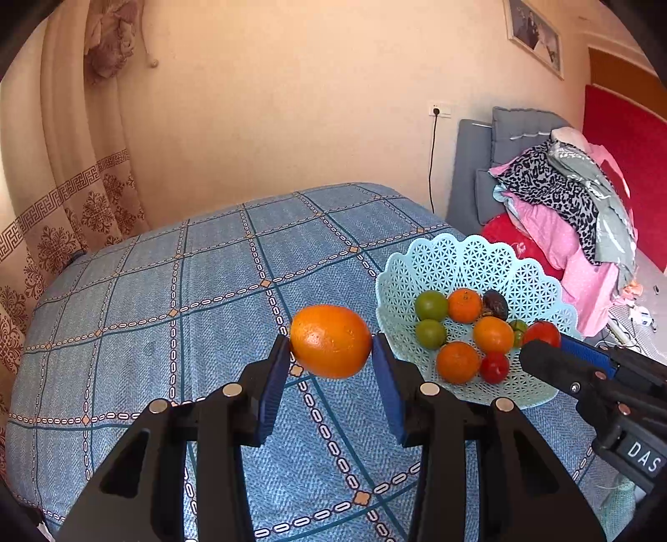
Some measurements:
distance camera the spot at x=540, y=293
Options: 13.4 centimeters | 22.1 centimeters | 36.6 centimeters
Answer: 22.1 centimeters
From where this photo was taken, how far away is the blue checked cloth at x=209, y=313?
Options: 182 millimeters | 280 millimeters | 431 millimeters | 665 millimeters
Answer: 280 millimeters
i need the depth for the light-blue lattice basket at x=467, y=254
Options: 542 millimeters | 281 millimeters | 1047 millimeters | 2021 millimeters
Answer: 281 millimeters
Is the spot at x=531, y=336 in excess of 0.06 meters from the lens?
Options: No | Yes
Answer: Yes
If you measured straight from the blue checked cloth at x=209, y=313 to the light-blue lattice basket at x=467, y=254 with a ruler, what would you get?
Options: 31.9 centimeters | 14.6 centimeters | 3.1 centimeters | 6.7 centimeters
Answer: 31.9 centimeters
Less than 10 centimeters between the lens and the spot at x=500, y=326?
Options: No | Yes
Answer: No
